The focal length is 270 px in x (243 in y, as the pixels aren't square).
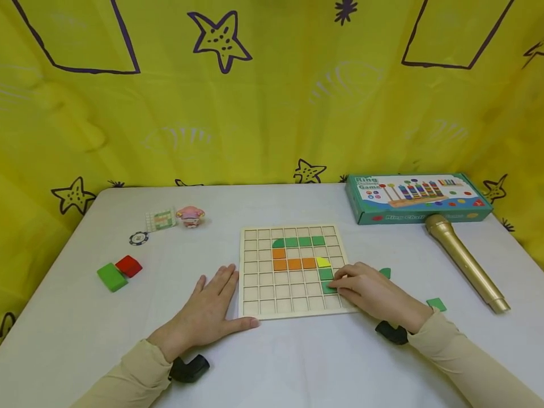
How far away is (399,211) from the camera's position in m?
0.590

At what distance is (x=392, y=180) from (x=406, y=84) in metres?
0.246

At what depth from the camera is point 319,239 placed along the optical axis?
58.6 cm

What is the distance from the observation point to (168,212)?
0.661m

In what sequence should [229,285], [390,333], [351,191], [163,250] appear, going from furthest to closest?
[351,191] > [163,250] > [229,285] > [390,333]

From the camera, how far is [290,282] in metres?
0.516

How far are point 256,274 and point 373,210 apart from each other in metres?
0.298

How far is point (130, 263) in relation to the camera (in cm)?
53.1

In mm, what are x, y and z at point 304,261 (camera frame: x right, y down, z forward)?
(67, 133, 549)

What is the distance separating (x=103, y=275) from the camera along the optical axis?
0.525m

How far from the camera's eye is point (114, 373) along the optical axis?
1.165ft

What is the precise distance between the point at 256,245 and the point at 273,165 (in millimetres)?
240

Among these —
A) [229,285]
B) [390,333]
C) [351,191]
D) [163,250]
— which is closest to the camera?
[390,333]

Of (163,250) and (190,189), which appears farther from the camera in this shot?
(190,189)

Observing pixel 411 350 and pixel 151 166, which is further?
pixel 151 166

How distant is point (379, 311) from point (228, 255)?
30.7cm

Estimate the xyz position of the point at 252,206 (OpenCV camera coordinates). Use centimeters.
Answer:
(-4.9, 0.8, 67.2)

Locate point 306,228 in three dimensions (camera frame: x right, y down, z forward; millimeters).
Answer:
(79, 62, 609)

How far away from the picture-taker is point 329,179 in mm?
722

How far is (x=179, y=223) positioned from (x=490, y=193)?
2.570 ft

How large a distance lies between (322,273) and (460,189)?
42.0cm

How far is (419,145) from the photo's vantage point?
2.126 ft

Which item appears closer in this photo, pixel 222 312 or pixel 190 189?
pixel 222 312
